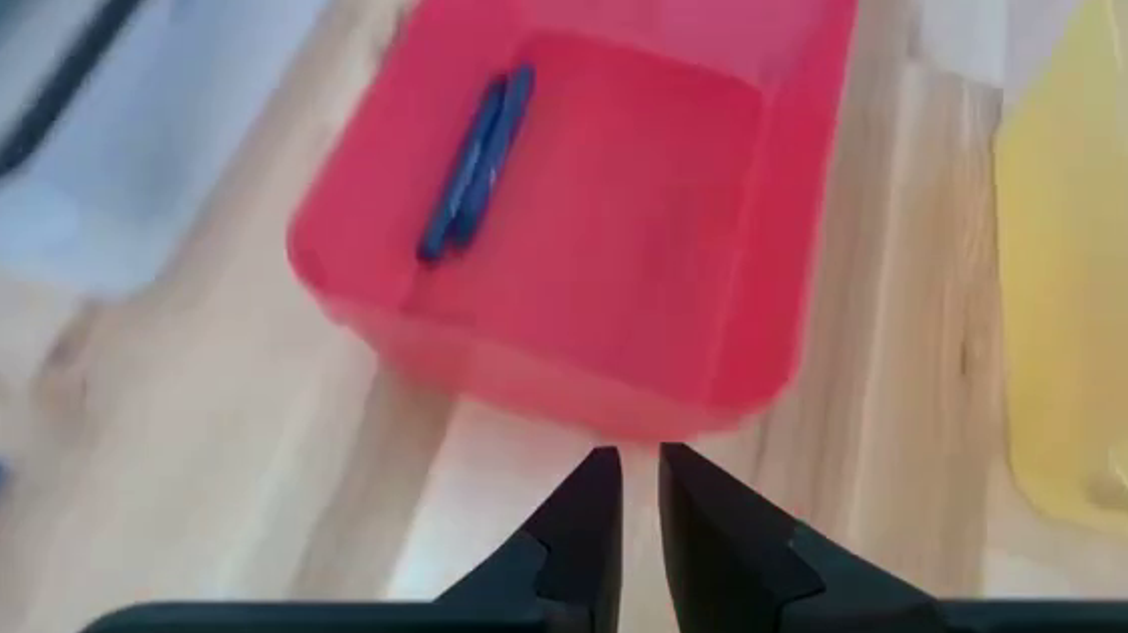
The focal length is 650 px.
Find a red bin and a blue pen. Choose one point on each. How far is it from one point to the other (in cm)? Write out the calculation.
Red bin: at (612, 316), depth ≈ 22.9 cm
Blue pen: at (433, 244), depth ≈ 22.6 cm
Gap in the image plane ≈ 6.7 cm
Depth gap = 22.9 - 22.6 = 0.3 cm
Distance = sqrt(gap in the image plane^2 + depth gap^2) = sqrt(6.7^2 + 0.3^2) = 6.7 cm
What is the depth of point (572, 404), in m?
0.19
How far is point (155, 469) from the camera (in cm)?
19.7
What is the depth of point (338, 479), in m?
0.20
